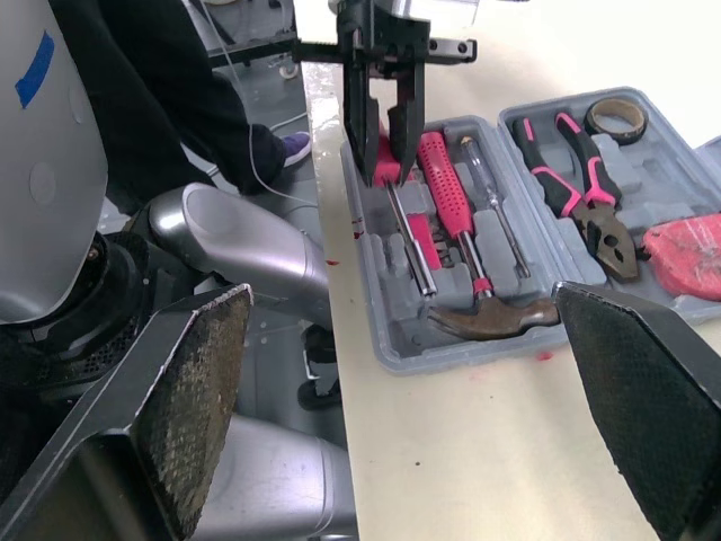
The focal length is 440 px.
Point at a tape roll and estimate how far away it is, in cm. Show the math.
Pixel: (617, 113)
Opposite edges: (588, 109), (644, 129)
Size in pixels = sqrt((644 - 588)^2 + (129 - 109)^2) = 59 px
Real size ≈ 4.3 cm
Distance = focal length * real size / size in pixels = 440 * 4.3 / 59 = 32.1 cm
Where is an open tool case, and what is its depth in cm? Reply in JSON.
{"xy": [389, 327], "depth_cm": 26.3}
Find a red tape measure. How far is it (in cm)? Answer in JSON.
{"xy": [688, 241], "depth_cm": 26.6}
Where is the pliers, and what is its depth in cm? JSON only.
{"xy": [610, 239], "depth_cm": 28.0}
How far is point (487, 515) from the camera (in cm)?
21.5
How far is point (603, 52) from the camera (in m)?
0.40
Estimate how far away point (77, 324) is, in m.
0.29
